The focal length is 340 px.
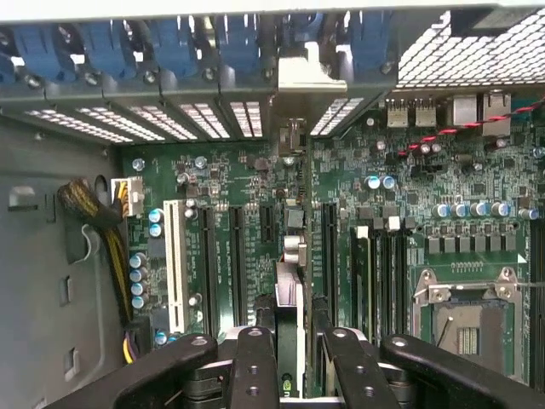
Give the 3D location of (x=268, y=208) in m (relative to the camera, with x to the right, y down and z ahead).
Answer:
(-0.002, 0.000, 0.218)

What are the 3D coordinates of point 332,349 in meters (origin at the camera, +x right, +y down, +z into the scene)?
(0.018, 0.041, 0.096)

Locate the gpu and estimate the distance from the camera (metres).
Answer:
[289, 290], 0.138 metres

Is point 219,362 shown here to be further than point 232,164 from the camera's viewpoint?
No

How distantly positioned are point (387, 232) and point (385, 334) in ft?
0.239

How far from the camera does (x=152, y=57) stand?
113 millimetres

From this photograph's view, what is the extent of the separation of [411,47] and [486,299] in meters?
0.183

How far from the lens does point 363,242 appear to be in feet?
0.670

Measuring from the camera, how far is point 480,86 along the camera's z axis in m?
0.186

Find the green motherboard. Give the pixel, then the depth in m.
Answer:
(443, 213), 0.219 m

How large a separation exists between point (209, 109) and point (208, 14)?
6.5 cm

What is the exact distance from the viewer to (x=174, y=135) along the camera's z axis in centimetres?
19.9

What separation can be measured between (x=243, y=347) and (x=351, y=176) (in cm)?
15.6

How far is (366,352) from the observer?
0.307 ft

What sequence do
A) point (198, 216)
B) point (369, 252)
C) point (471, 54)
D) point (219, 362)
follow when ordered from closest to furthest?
point (219, 362), point (471, 54), point (369, 252), point (198, 216)

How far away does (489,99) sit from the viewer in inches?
7.64

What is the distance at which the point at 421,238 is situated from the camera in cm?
22.8

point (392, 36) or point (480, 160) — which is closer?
point (392, 36)

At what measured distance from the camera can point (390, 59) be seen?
114 millimetres
